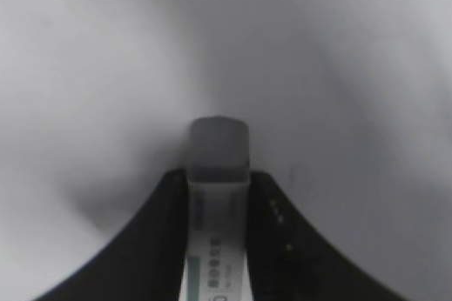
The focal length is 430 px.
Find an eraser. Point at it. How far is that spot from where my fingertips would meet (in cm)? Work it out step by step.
Where the fingertips would meet: at (215, 203), depth: about 12.0 cm
Eraser: at (218, 158), depth: about 11.1 cm
Ahead = object depth - fingertip depth = 11.1 - 12.0 = -0.9 cm
Right of the fingertips: about 0.0 cm
Down from the fingertips: about -1.4 cm
Total distance = sqrt(ahead^2 + right^2 + down^2) = sqrt((-0.9)^2 + 0.0^2 + (-1.4)^2) = 1.7 cm
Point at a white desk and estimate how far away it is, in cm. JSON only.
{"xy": [60, 27], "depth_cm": 10.5}
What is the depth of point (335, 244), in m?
0.134
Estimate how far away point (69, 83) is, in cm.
11.1
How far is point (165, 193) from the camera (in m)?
0.103
